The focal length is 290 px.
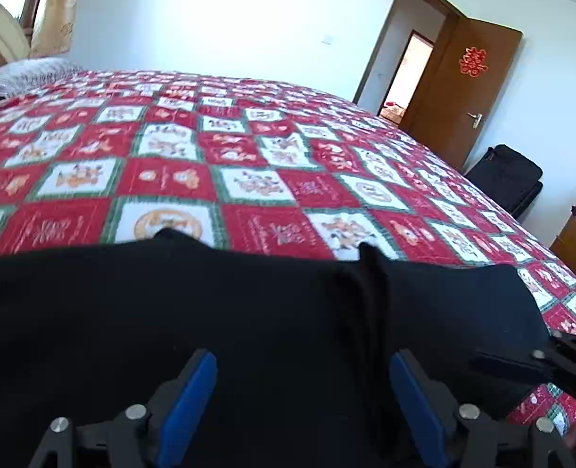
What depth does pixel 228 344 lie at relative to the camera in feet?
0.422

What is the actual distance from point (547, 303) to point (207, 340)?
0.437 meters

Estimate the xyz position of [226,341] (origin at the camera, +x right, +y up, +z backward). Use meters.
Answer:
(-0.030, -0.051, -0.129)

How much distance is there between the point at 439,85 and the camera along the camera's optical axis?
2.353 metres

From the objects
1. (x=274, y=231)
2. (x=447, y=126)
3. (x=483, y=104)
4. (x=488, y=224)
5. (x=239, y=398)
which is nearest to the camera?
(x=239, y=398)

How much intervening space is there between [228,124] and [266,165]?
0.189 m

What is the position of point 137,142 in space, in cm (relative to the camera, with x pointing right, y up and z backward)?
(-19.0, 12.3, -32.1)

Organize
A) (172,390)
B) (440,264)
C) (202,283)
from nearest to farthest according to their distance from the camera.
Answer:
1. (172,390)
2. (202,283)
3. (440,264)

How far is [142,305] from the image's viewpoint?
0.124 metres

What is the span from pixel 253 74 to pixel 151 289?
2341 millimetres

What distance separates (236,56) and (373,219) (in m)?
2.182

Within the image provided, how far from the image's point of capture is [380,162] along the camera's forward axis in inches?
20.83

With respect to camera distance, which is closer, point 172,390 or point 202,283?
point 172,390

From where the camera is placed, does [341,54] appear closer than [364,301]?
No

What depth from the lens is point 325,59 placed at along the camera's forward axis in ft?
6.947

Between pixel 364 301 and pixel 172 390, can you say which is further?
pixel 364 301

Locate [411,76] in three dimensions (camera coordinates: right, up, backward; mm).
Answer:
(1912, 2635, -3863)

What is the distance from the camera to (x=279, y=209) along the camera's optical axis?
0.275 metres

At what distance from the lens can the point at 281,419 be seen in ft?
0.364

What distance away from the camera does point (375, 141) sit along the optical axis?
68.1cm

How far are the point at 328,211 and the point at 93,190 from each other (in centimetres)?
23.1

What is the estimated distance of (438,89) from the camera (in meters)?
2.381

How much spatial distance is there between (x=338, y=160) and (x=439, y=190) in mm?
262
